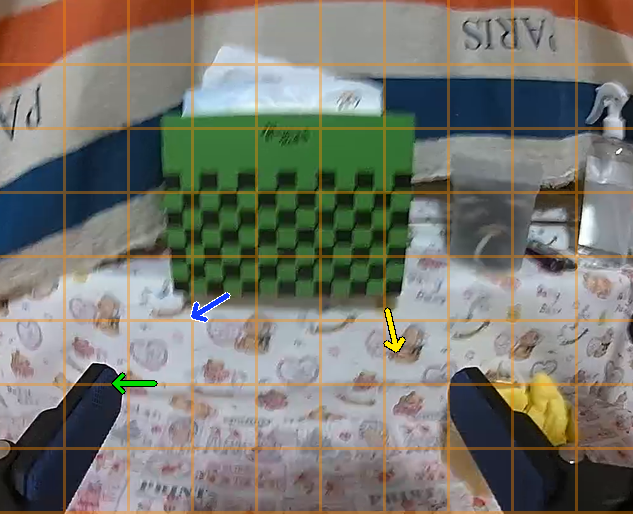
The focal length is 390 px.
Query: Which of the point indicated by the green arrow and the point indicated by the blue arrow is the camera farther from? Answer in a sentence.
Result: Of the point indicated by the green arrow and the point indicated by the blue arrow, the one sitting further away is the point indicated by the blue arrow.
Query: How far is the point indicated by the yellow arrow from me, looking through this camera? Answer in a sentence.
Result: Seen from the camera, the point indicated by the yellow arrow lies at a depth of 32.7 centimetres.
